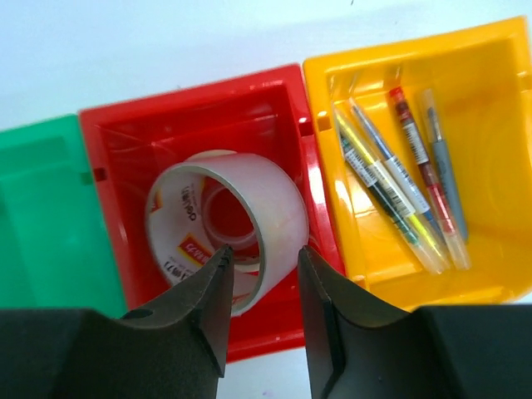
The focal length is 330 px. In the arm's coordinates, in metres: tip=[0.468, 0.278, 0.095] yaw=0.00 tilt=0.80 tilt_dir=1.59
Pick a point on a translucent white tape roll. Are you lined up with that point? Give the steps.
Translucent white tape roll: at (267, 193)
Where the gripper would land if lowered vertically: (265, 252)
Error right in the image ≈ 0.001 m
Error up in the image ≈ 0.027 m
Image right, in the arm's axes = (cos(yaw), sin(yaw)) = (cos(0.00), sin(0.00)) = (1.000, 0.000)
Image up, in the arm's axes = (-sin(yaw), cos(yaw)) = (0.000, 1.000)
Move = error right · image right + error up · image up = 0.001 · (1.000, 0.000) + 0.027 · (0.000, 1.000) = (0.001, 0.027) m
Goal = tip + move = (0.468, 0.278) + (0.001, 0.027) = (0.469, 0.305) m
Distance to move = √(0.001² + 0.027²) = 0.027 m
Lined up (within 0.02 m)? 0.027 ≥ 0.02, so no
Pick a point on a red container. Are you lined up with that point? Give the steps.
Red container: at (258, 114)
Where the gripper would land if lowered vertically: (265, 252)
Error right in the image ≈ -0.006 m
Error up in the image ≈ 0.080 m
Image right, in the arm's axes = (cos(yaw), sin(yaw)) = (cos(0.00), sin(0.00)) = (1.000, 0.000)
Image up, in the arm's axes = (-sin(yaw), cos(yaw)) = (0.000, 1.000)
Move = error right · image right + error up · image up = -0.006 · (1.000, 0.000) + 0.080 · (0.000, 1.000) = (-0.006, 0.080) m
Goal = tip + move = (0.468, 0.278) + (-0.006, 0.080) = (0.462, 0.358) m
Distance to move = √((-0.006)² + 0.080²) = 0.080 m
Lined up (within 0.02 m)? 0.080 ≥ 0.02, so no
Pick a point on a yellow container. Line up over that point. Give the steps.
Yellow container: at (475, 68)
Where the gripper would land if lowered vertically: (265, 252)
Error right in the image ≈ 0.122 m
Error up in the image ≈ 0.098 m
Image right, in the arm's axes = (cos(yaw), sin(yaw)) = (cos(0.00), sin(0.00)) = (1.000, 0.000)
Image up, in the arm's axes = (-sin(yaw), cos(yaw)) = (0.000, 1.000)
Move = error right · image right + error up · image up = 0.122 · (1.000, 0.000) + 0.098 · (0.000, 1.000) = (0.122, 0.098) m
Goal = tip + move = (0.468, 0.278) + (0.122, 0.098) = (0.590, 0.376) m
Distance to move = √(0.122² + 0.098²) = 0.156 m
Lined up already (within 0.02 m)? 0.156 ≥ 0.02, so no
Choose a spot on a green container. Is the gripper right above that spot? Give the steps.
Green container: at (56, 253)
Where the gripper would land if lowered vertically: (265, 252)
Error right in the image ≈ -0.163 m
Error up in the image ≈ -0.019 m
Image right, in the arm's axes = (cos(yaw), sin(yaw)) = (cos(0.00), sin(0.00)) = (1.000, 0.000)
Image up, in the arm's axes = (-sin(yaw), cos(yaw)) = (0.000, 1.000)
Move = error right · image right + error up · image up = -0.163 · (1.000, 0.000) + (-0.019) · (0.000, 1.000) = (-0.163, -0.019) m
Goal = tip + move = (0.468, 0.278) + (-0.163, -0.019) = (0.305, 0.259) m
Distance to move = √((-0.163)² + (-0.019)²) = 0.164 m
Lined up (within 0.02 m)? 0.164 ≥ 0.02, so no
